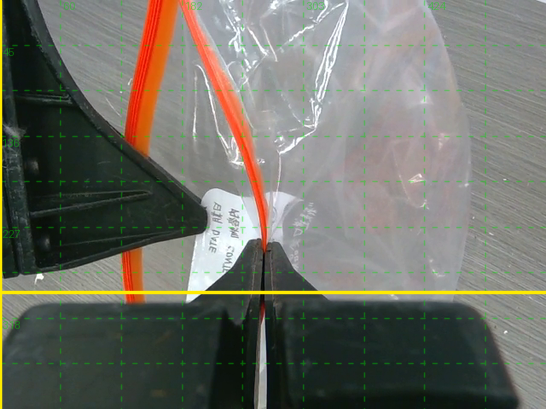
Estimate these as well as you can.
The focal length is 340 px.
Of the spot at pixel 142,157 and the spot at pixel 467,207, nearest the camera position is the spot at pixel 142,157.
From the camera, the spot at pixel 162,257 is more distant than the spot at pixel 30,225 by 21.6cm.
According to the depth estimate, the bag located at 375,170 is 35.1cm from the camera.
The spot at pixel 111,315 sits 3.4cm from the camera.
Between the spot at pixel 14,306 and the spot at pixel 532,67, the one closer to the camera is the spot at pixel 14,306.
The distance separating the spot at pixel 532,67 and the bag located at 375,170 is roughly 24.4cm.
